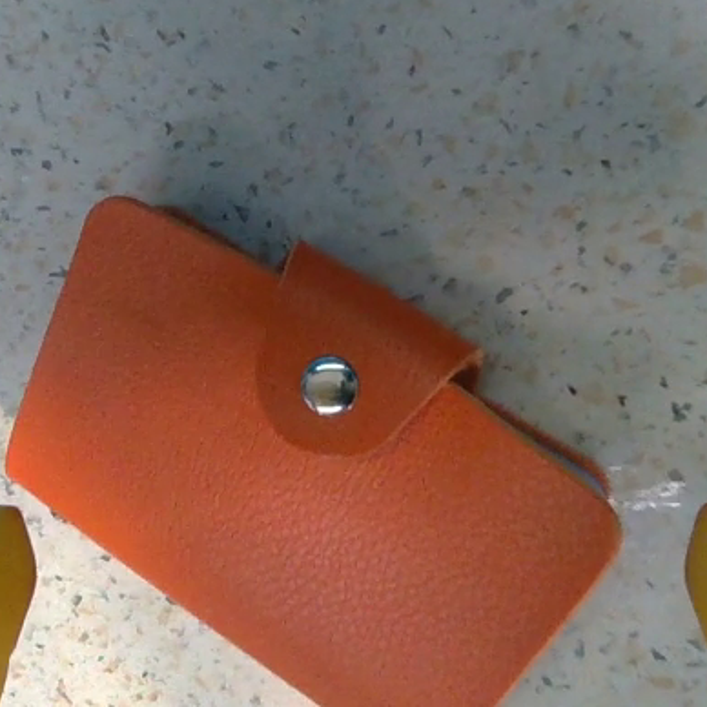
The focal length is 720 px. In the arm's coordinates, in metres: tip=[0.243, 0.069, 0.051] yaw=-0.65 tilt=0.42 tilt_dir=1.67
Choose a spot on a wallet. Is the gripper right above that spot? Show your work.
Wallet: pixel (277, 441)
Where the gripper would land: (398, 470)
Offset right in the picture ≈ -0.020 m
Offset up in the picture ≈ 0.002 m
Picture right, in the arm's axes = (cos(yaw), sin(yaw)) = (cos(-0.65), sin(-0.65)) = (0.796, -0.605)
Picture up, in the arm's axes = (-sin(yaw), cos(yaw)) = (0.605, 0.796)
Move = offset right × picture right + offset up × picture up = -0.020 × (0.796, -0.605) + 0.002 × (0.605, 0.796) = (-0.015, 0.014) m
New position = tip + move = (0.243, 0.069) + (-0.015, 0.014) = (0.228, 0.083) m
Distance to move = √((-0.015)² + 0.014²) = 0.021 m
Lined up (within 0.02 m)? 0.021 ≥ 0.02, so no
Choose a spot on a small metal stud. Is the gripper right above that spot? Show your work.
Small metal stud: pixel (330, 387)
Where the gripper would land: (398, 470)
Offset right in the picture ≈ -0.009 m
Offset up in the picture ≈ 0.014 m
Picture right, in the arm's axes = (cos(yaw), sin(yaw)) = (cos(-0.65), sin(-0.65)) = (0.796, -0.605)
Picture up, in the arm's axes = (-sin(yaw), cos(yaw)) = (0.605, 0.796)
Move = offset right × picture right + offset up × picture up = -0.009 × (0.796, -0.605) + 0.014 × (0.605, 0.796) = (0.001, 0.017) m
New position = tip + move = (0.243, 0.069) + (0.001, 0.017) = (0.244, 0.086) m
Distance to move = √(0.001² + 0.017²) = 0.017 m
Lined up (within 0.02 m)? 0.017 < 0.02, so yes
